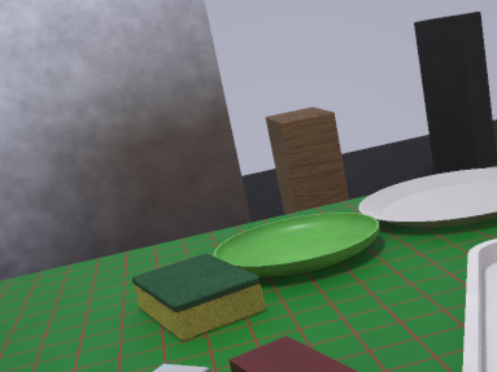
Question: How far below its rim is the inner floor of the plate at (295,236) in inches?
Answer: 0.6

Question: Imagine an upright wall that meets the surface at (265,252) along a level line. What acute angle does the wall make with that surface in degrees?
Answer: 89

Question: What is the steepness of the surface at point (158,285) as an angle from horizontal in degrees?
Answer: 1

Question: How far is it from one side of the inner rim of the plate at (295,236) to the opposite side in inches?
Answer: 6.0

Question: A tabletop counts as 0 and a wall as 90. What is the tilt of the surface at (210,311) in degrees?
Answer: 89

